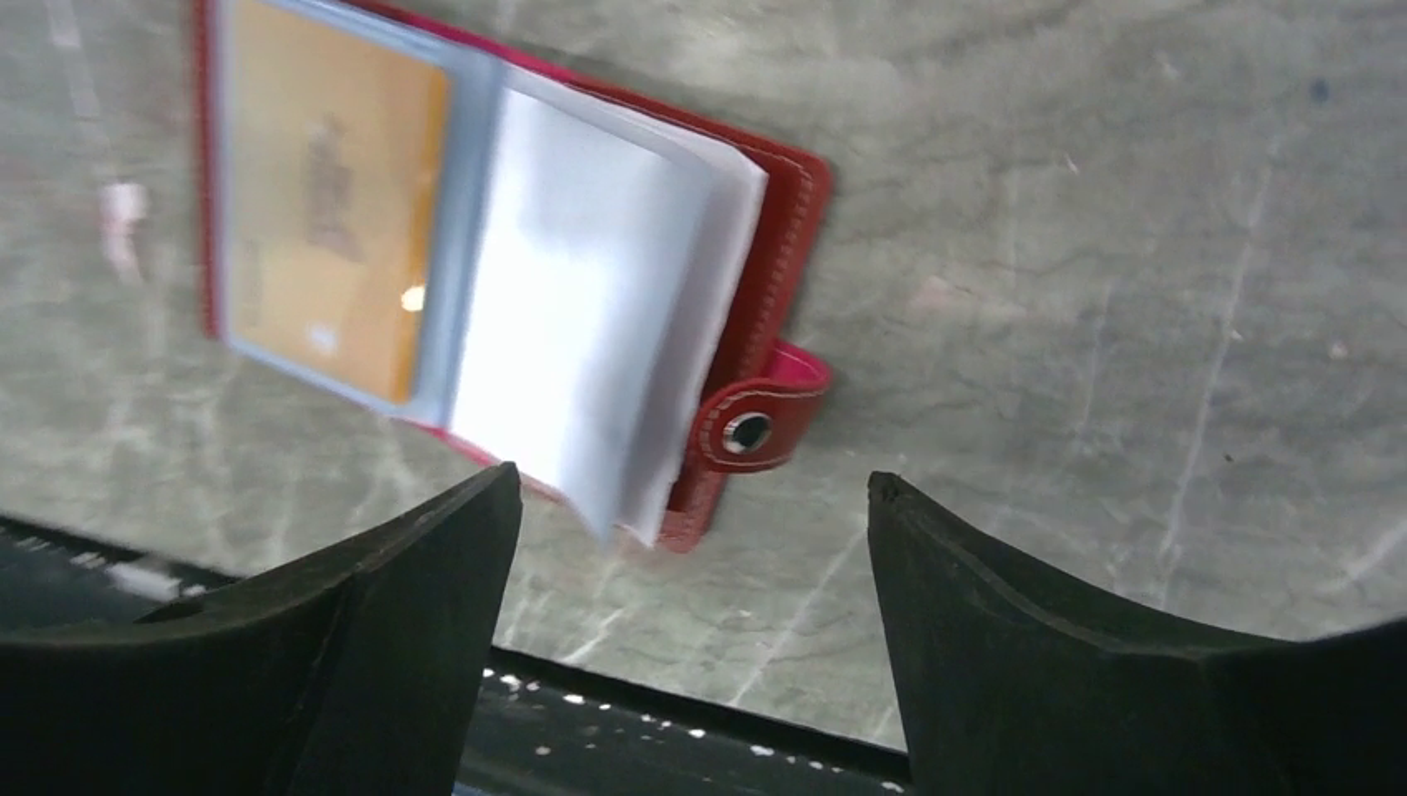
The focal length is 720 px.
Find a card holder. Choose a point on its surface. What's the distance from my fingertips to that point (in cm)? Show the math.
Where the fingertips would meet: pixel (688, 485), depth ≈ 14.9 cm
Card holder: pixel (730, 385), depth ≈ 15.4 cm
Forward = object depth − fingertip depth = 15.4 − 14.9 = 0.5 cm
Right of the fingertips ≈ 0.9 cm
Down from the fingertips ≈ -2.1 cm
Straight-line distance = √(forward² + right² + down²) = √(0.5² + 0.9² + (-2.1)²) = 2.3 cm
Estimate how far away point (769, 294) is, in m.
0.16
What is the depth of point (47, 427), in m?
0.25
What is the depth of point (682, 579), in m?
0.20
